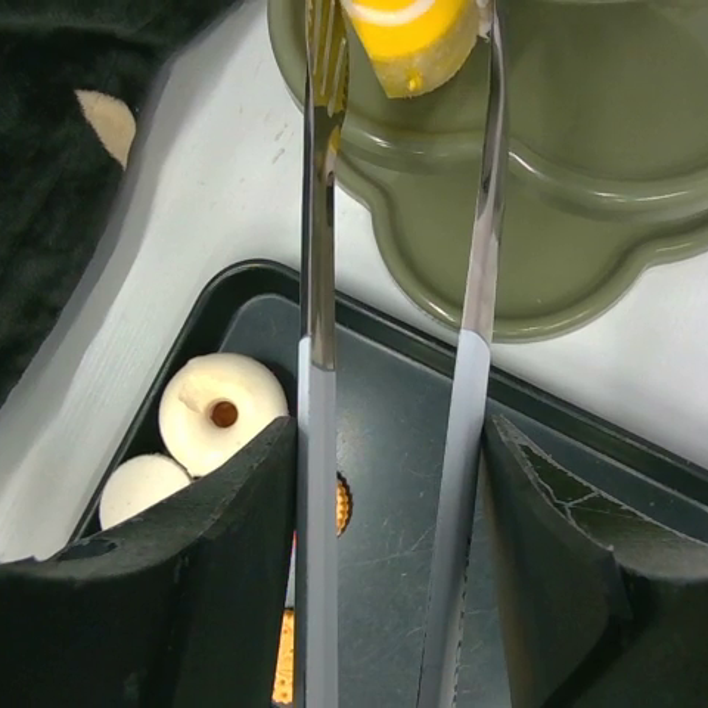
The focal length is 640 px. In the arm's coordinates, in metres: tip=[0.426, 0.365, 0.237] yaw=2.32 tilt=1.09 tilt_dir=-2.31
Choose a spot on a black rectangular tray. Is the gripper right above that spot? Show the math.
Black rectangular tray: at (245, 316)
Spot straight below the gripper: (449, 459)
Error right in the image ≈ -0.125 m
Error up in the image ≈ 0.087 m
Image right, in the arm's axes = (cos(yaw), sin(yaw)) = (cos(2.32), sin(2.32)) = (-0.681, 0.732)
Image up, in the arm's axes = (-sin(yaw), cos(yaw)) = (-0.732, -0.681)
Move = error right * image right + error up * image up = -0.125 * (-0.681, 0.732) + 0.087 * (-0.732, -0.681) = (0.021, -0.151) m
New position = tip + move = (0.426, 0.365) + (0.021, -0.151) = (0.447, 0.214) m
Length of the move = sqrt(0.021^2 + (-0.151)^2) = 0.152 m
Lined up (within 0.02 m)? 0.152 >= 0.02, so no
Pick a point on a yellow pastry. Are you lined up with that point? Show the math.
Yellow pastry: at (419, 33)
Spot straight below the gripper: (449, 459)
Error right in the image ≈ 0.006 m (measured parallel to the ground, though from here the point appears left of the landing spot)
Error up in the image ≈ 0.118 m
Image right, in the arm's axes = (cos(yaw), sin(yaw)) = (cos(2.32), sin(2.32)) = (-0.681, 0.732)
Image up, in the arm's axes = (-sin(yaw), cos(yaw)) = (-0.732, -0.681)
Move = error right * image right + error up * image up = 0.006 * (-0.681, 0.732) + 0.118 * (-0.732, -0.681) = (-0.090, -0.076) m
New position = tip + move = (0.426, 0.365) + (-0.090, -0.076) = (0.336, 0.289) m
Length of the move = sqrt((-0.090)^2 + (-0.076)^2) = 0.118 m
Lined up (within 0.02 m)? 0.118 >= 0.02, so no
